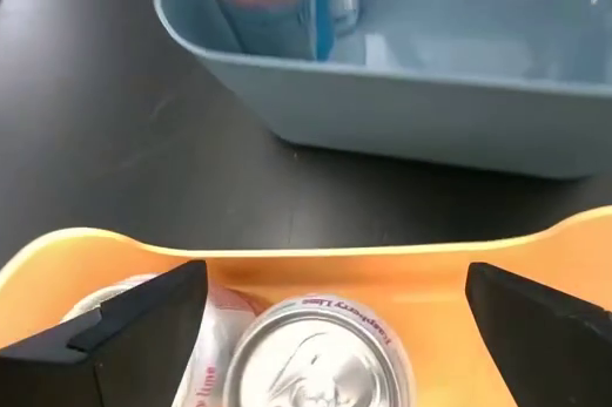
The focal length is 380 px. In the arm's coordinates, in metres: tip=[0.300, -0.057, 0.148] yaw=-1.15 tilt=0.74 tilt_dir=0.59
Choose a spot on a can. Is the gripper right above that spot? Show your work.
Can: at (327, 363)
Going straight down, the gripper lands at: (355, 326)
Gap right in the image ≈ -0.006 m
Gap up in the image ≈ -0.021 m
Image right, in the arm's axes = (cos(yaw), sin(yaw)) = (cos(-1.15), sin(-1.15)) = (0.408, -0.913)
Image up, in the arm's axes = (-sin(yaw), cos(yaw)) = (0.913, 0.408)
Move = gap right * image right + gap up * image up = -0.006 * (0.408, -0.913) + (-0.021) * (0.913, 0.408) = (-0.022, -0.003) m
Goal = tip + move = (0.300, -0.057) + (-0.022, -0.003) = (0.278, -0.060) m
Length of the move = sqrt((-0.022)^2 + (-0.003)^2) = 0.022 m
Lined up (within 0.02 m)? 0.022 >= 0.02, so no
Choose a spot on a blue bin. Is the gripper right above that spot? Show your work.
Blue bin: at (506, 86)
Going straight down, the gripper lands at: (355, 326)
Gap right in the image ≈ 0.061 m
Gap up in the image ≈ 0.067 m
Image right, in the arm's axes = (cos(yaw), sin(yaw)) = (cos(-1.15), sin(-1.15)) = (0.408, -0.913)
Image up, in the arm's axes = (-sin(yaw), cos(yaw)) = (0.913, 0.408)
Move = gap right * image right + gap up * image up = 0.061 * (0.408, -0.913) + 0.067 * (0.913, 0.408) = (0.086, -0.028) m
Goal = tip + move = (0.300, -0.057) + (0.086, -0.028) = (0.386, -0.085) m
Length of the move = sqrt(0.086^2 + (-0.028)^2) = 0.090 m
Lined up (within 0.02 m)? 0.090 >= 0.02, so no
